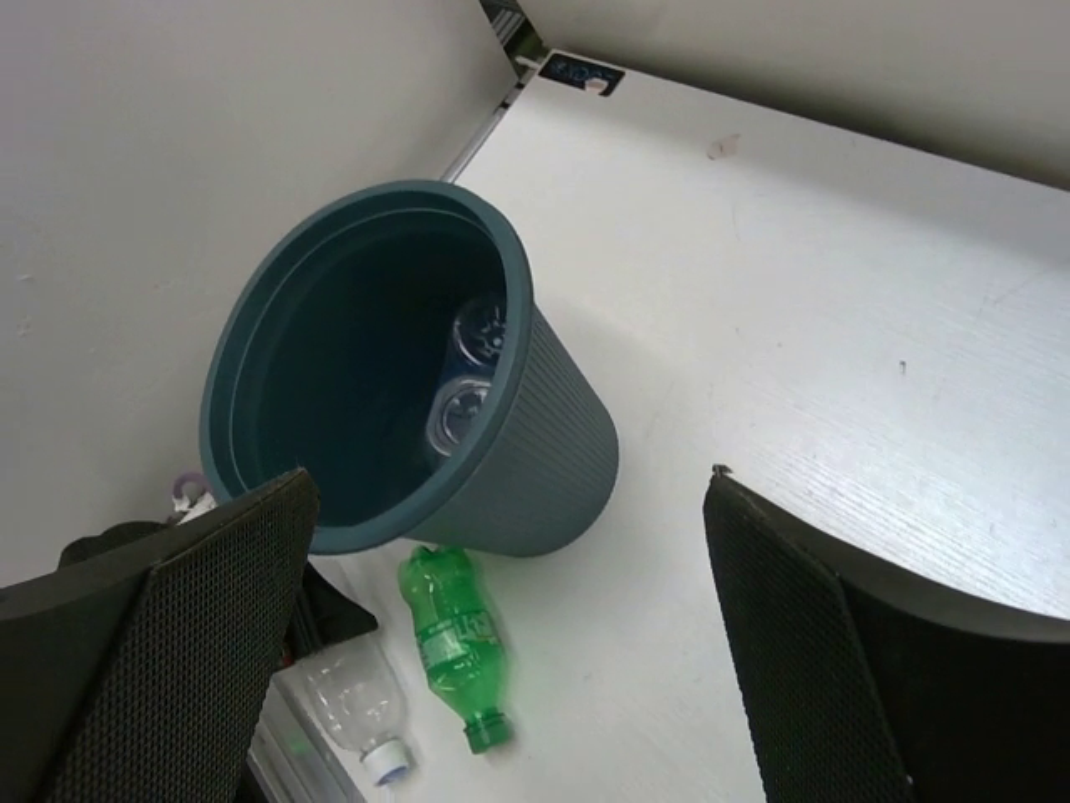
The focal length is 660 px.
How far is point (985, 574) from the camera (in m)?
0.41
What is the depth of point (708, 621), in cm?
47.3
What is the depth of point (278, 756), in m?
0.60
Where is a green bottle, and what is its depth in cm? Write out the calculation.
Location: (462, 653)
Edge pixels: (421, 658), (496, 636)
Size in the image = sqrt((496 - 421)^2 + (658 - 636)^2) = 78 px
Physical size: about 5.9 cm
Distance = focal length * physical size / size in the image = 660 * 5.9 / 78 = 49.9 cm
